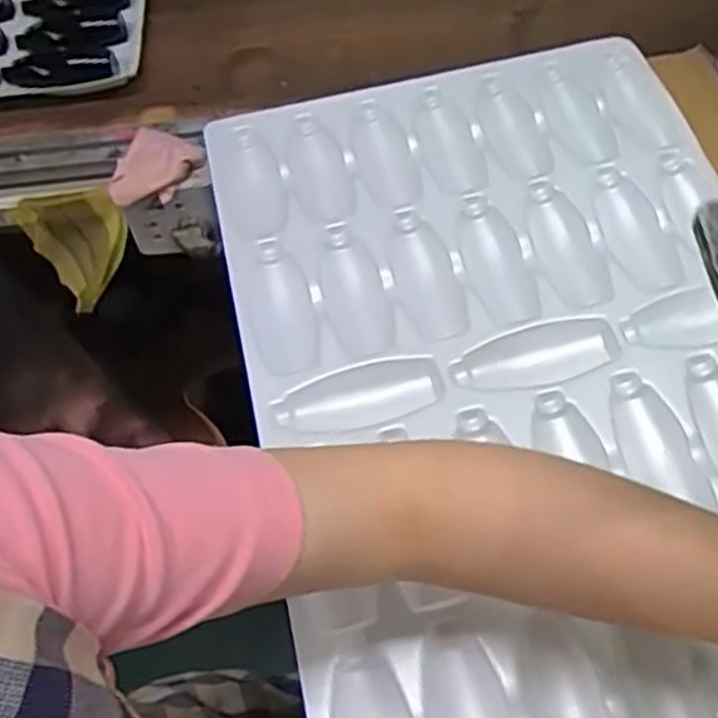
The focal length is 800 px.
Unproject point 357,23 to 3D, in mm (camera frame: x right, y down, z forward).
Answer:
(0, -335, 809)

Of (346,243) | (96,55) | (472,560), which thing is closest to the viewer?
(472,560)

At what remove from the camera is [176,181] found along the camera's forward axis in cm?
70.3

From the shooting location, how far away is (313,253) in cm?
58.0

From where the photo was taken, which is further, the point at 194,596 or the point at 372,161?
the point at 372,161

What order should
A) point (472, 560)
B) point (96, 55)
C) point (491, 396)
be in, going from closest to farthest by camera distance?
point (472, 560), point (491, 396), point (96, 55)

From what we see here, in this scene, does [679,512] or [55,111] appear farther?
[55,111]

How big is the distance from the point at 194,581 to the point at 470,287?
335mm

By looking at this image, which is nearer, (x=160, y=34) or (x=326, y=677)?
(x=326, y=677)

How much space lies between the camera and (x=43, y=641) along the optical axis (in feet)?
0.767

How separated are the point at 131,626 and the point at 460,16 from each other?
0.700 metres

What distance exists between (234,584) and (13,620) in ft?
0.258

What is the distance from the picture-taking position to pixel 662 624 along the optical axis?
29.8cm

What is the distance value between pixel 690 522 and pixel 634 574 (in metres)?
0.028

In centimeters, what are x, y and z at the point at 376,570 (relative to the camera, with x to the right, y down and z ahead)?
(0.7, 8.6, 32.4)

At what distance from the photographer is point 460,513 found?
0.317 metres

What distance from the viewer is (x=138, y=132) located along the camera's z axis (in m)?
0.735

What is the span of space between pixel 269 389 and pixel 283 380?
0.035 ft

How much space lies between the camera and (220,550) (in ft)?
0.906

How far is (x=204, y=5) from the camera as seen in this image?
829mm

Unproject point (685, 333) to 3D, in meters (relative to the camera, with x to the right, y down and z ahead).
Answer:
(0.215, -0.016, 0.522)

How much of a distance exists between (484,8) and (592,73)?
0.207 meters

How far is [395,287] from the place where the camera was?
0.556 m
